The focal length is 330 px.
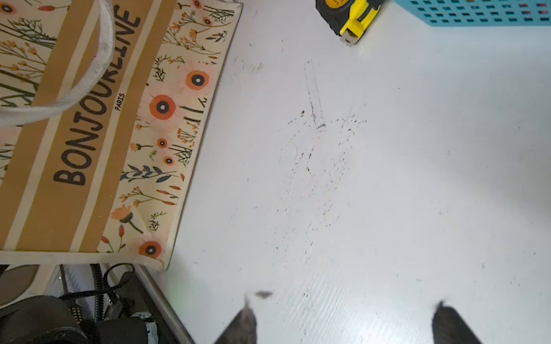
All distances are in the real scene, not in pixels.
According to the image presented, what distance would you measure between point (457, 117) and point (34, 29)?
1.389ft

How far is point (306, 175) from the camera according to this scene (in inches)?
13.46

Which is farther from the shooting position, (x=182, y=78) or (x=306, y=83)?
(x=182, y=78)

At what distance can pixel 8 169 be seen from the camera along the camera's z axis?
387mm

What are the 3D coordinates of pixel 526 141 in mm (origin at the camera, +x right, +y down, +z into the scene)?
(182, -20, 204)

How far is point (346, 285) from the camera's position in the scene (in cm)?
28.6

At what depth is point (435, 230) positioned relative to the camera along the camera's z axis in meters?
0.240

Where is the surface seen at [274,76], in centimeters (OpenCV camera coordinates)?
(0.2, -11.2, 40.8)

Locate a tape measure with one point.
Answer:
(344,4)

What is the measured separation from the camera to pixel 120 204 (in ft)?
1.475

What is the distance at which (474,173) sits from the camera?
0.741 feet

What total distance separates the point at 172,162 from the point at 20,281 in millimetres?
382

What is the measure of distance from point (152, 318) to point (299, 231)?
0.742 feet

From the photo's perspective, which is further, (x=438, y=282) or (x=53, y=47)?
(x=53, y=47)

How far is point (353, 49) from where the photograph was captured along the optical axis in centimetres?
33.1

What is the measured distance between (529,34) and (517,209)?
0.129m

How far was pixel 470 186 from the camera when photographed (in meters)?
0.226

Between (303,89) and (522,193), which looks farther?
(303,89)
